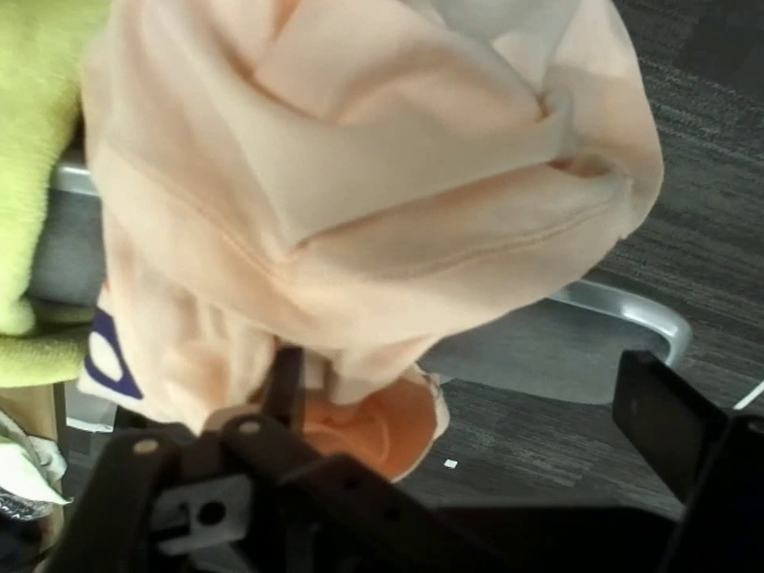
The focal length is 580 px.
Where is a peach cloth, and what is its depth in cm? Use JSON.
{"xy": [376, 160], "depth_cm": 13.2}
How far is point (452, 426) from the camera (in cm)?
178.7
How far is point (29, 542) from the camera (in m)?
1.009
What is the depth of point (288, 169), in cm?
13.1
